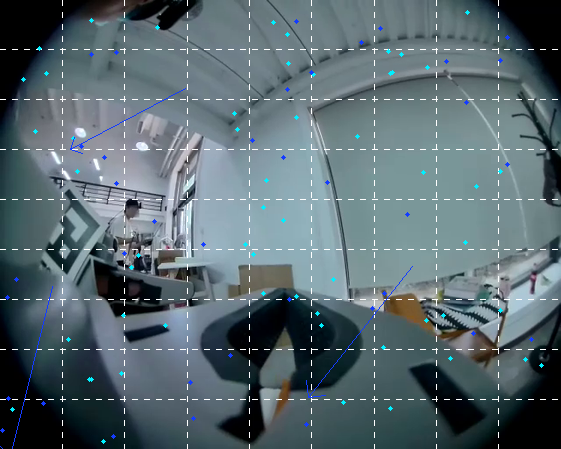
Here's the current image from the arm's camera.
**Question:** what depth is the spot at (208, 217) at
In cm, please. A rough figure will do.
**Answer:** 184

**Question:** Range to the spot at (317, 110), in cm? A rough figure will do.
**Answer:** 117

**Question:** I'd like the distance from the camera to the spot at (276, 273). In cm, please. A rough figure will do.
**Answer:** 104

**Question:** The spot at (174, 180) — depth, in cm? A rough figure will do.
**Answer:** 465

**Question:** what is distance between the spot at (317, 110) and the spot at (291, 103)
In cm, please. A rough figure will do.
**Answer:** 30

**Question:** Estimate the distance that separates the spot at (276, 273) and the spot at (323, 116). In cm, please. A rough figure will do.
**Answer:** 161

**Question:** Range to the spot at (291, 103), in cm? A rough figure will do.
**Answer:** 115

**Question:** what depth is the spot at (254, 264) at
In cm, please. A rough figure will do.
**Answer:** 121

